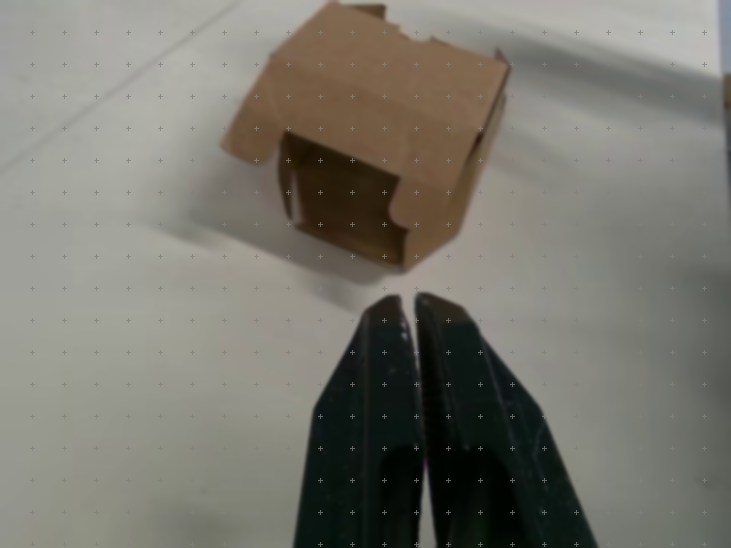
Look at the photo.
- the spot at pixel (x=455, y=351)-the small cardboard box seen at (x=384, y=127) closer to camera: The spot at pixel (x=455, y=351)
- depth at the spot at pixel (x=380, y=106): 7.1 inches
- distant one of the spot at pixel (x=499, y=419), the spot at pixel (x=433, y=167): The spot at pixel (x=433, y=167)
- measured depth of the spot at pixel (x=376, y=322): 3.0 inches
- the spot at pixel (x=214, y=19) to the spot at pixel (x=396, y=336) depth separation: 10.1 inches
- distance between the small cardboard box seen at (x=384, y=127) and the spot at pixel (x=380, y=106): 0.4 inches
